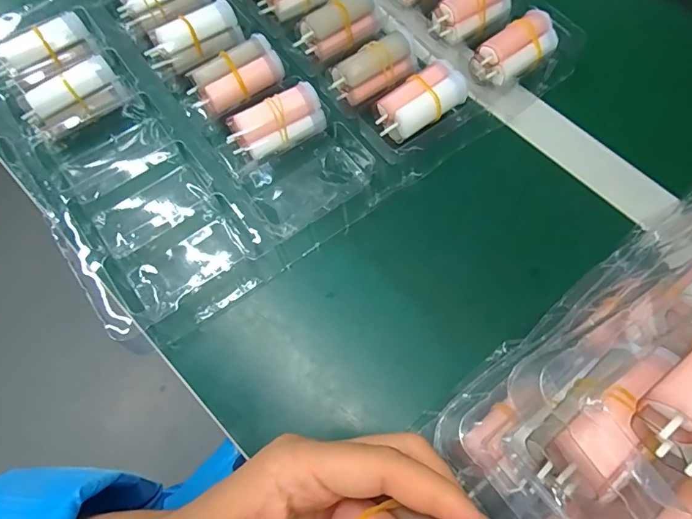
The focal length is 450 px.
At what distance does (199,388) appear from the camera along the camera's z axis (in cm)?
27.8

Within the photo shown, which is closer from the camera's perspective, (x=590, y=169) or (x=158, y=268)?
(x=158, y=268)

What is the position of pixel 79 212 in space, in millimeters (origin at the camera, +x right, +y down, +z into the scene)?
(-176, -31, 302)

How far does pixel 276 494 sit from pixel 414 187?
8.75 inches

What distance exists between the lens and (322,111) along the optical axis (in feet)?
1.06

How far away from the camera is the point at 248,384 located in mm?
279

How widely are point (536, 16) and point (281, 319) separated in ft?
0.98

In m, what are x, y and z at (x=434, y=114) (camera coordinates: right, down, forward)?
(0.063, -0.103, 0.320)

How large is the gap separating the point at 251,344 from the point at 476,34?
297mm

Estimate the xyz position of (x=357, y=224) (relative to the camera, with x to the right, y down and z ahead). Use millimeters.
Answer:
(8, -24, 315)

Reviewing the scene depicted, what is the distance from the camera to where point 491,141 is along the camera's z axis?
1.115 feet

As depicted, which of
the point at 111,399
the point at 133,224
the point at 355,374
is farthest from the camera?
the point at 111,399

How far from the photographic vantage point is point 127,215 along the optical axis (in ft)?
1.03

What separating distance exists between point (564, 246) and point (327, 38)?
0.761 feet

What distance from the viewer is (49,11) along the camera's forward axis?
0.35 metres

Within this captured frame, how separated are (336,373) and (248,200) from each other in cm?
13.3

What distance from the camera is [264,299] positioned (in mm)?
294

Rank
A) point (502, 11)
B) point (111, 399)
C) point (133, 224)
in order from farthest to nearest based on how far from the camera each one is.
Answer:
point (111, 399)
point (502, 11)
point (133, 224)

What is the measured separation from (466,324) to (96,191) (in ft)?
0.87

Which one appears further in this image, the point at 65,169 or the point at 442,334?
the point at 65,169

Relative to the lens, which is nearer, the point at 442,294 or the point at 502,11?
the point at 442,294

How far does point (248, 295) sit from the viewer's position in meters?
0.29

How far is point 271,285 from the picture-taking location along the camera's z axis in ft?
0.98
